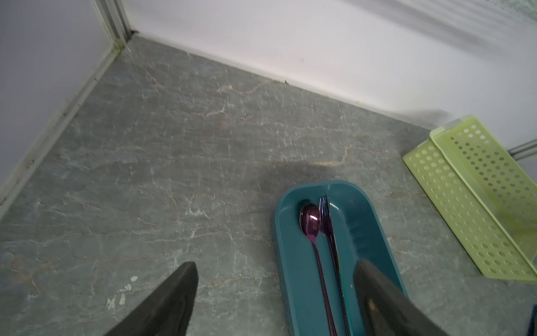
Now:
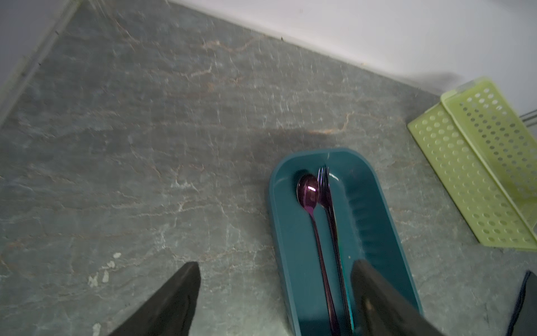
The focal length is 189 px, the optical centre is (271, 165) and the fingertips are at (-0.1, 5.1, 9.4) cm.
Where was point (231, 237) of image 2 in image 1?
[238, 263]
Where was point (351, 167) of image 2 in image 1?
[350, 198]
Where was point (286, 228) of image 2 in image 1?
[290, 255]
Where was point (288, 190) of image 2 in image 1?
[291, 219]
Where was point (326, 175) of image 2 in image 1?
[327, 205]
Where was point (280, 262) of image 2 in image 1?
[284, 287]
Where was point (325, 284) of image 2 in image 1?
[328, 312]
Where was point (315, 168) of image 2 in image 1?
[316, 198]
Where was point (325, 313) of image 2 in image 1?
out of view
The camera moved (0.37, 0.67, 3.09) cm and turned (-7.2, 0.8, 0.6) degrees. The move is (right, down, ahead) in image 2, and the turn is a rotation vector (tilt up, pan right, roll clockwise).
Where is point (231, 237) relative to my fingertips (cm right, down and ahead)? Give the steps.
Match in image 1: (238, 263)
Lens distortion: small
Without the rotation = (238, 263) rotated by (7.2, -0.8, -0.6) degrees = (238, 235)
Shift in x = 238 − 231 = 7 px, too small to triangulate
Depth ≈ 25.7 cm
Right of the camera ≈ -5.5 cm
Down from the camera ≈ 9.1 cm
Offset = (right, down, depth) − fingertips = (-5.5, 9.1, 25.7) − (-0.1, 5.1, 9.4) = (-5.4, 4.0, 16.3) cm
Would closing now pinch that exact spot? no
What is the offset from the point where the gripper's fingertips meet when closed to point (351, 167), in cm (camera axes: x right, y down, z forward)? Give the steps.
Match in image 1: (350, 198)
Lens distortion: small
Without the rotation = (350, 198) rotated by (7.2, -0.8, -0.6) degrees = (346, 173)
Shift in y = 173 − 167 = 6 px, too small to triangulate
Depth ≈ 29.7 cm
Right of the camera = (x − centre x) × depth / focal length = (351 − 271) × 29.7 / 189 = 12.6 cm
Down from the camera = (y − centre y) × depth / focal length = (167 − 165) × 29.7 / 189 = 0.3 cm
Offset = (right, down, depth) − fingertips = (12.6, 0.3, 29.7) − (-0.1, 5.1, 9.4) = (12.7, -4.8, 20.3) cm
Would closing now pinch that exact spot? no
